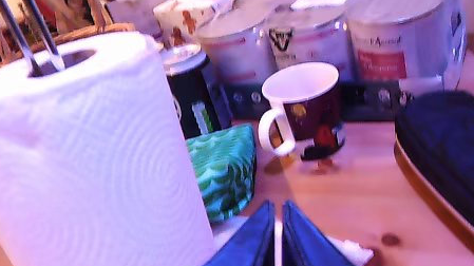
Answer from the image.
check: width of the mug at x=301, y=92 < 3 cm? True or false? False.
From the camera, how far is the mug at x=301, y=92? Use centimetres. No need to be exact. 50
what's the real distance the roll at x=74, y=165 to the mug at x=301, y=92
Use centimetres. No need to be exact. 31
